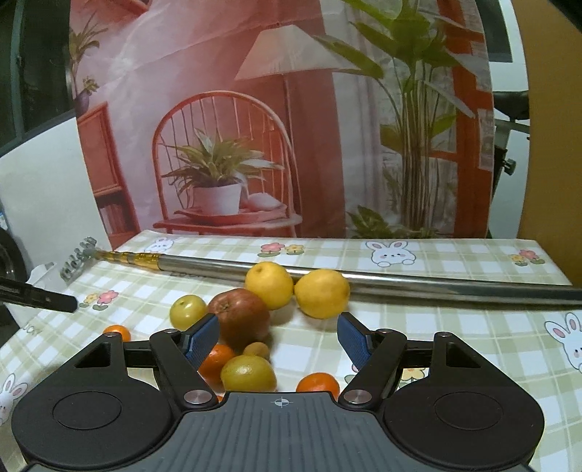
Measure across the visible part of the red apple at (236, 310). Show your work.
Actual size: about 5.8 cm
Edge pixels: (227, 291), (253, 342)
Size in pixels = sqrt((253 - 227)^2 + (342 - 291)^2) = 57 px
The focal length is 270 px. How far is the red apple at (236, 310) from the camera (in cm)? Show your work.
Depth = focal length * actual size / size in pixels = 270 * 5.8 / 57 = 27.5 cm
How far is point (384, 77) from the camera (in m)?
0.471
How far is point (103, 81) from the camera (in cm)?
59.3
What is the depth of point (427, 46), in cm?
39.9
